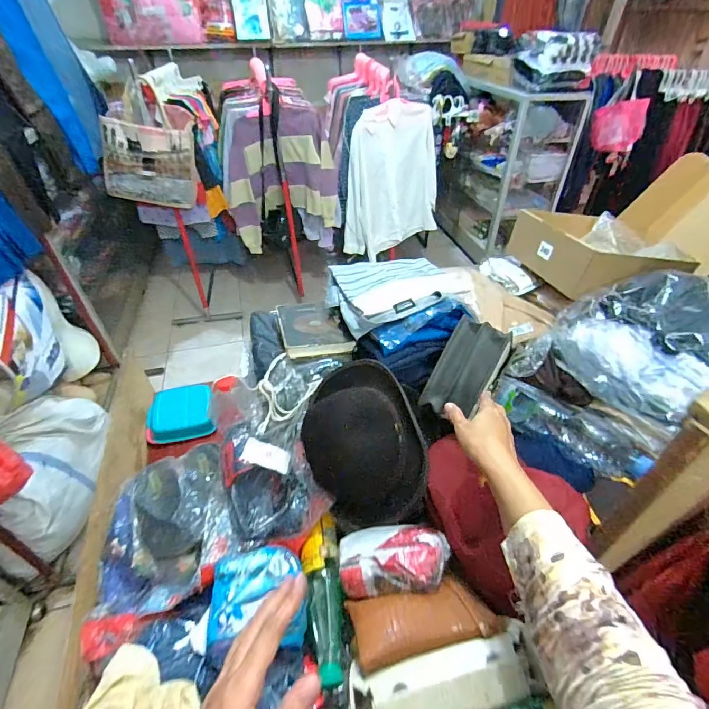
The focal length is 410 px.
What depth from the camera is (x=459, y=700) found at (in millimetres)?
431

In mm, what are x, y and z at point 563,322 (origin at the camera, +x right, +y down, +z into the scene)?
(410, -64, 797)

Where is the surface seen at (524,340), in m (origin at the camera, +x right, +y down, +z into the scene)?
(0.340, -0.028, 0.812)

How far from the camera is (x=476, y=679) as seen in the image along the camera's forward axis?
438mm

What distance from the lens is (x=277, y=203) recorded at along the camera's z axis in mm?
2108

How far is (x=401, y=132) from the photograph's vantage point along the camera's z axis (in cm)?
196.4

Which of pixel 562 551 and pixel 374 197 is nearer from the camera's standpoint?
pixel 562 551

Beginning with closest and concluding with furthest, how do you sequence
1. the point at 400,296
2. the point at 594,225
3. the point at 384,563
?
1. the point at 384,563
2. the point at 400,296
3. the point at 594,225

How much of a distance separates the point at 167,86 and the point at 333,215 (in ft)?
3.985

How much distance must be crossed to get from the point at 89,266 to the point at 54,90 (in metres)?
0.868

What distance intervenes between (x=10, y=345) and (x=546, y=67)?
256.3 centimetres

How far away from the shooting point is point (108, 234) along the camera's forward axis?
2352 millimetres

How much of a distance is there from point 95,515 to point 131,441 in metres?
0.224

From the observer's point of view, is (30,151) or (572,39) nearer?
(30,151)

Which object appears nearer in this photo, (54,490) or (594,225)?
(594,225)

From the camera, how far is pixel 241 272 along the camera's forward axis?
2.573 meters

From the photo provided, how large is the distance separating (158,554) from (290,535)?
20.2 centimetres

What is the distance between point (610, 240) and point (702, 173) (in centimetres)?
24.9

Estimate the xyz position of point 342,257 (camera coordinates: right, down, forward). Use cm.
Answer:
(-7.0, -55.1, 229.6)

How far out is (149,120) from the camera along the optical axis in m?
1.770

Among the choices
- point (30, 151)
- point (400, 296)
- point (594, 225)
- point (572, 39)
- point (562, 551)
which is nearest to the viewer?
point (562, 551)

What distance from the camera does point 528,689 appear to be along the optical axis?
0.431m

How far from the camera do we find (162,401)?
992 mm
